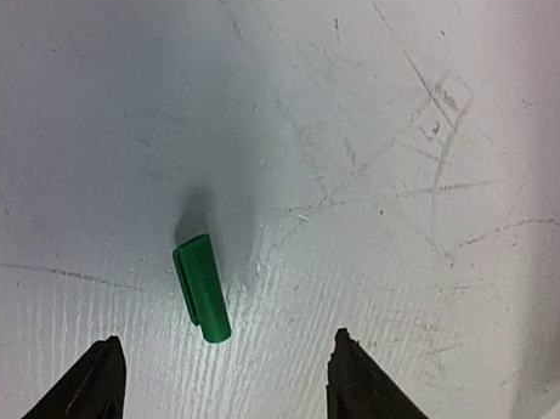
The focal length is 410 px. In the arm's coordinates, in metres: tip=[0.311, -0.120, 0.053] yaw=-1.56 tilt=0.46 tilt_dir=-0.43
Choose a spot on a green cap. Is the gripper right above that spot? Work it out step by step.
Green cap: pixel (193, 256)
Where the gripper would land: (202, 287)
Offset right in the picture ≈ -0.003 m
Offset up in the picture ≈ 0.012 m
Picture right, in the arm's axes = (cos(yaw), sin(yaw)) = (cos(-1.56), sin(-1.56)) = (0.011, -1.000)
Picture up, in the arm's axes = (-sin(yaw), cos(yaw)) = (1.000, 0.011)
Move = offset right × picture right + offset up × picture up = -0.003 × (0.011, -1.000) + 0.012 × (1.000, 0.011) = (0.012, 0.003) m
Goal = tip + move = (0.311, -0.120) + (0.012, 0.003) = (0.323, -0.117) m
Length of the move = √(0.012² + 0.003²) = 0.012 m
Lined up (within 0.02 m)? 0.012 < 0.02, so yes
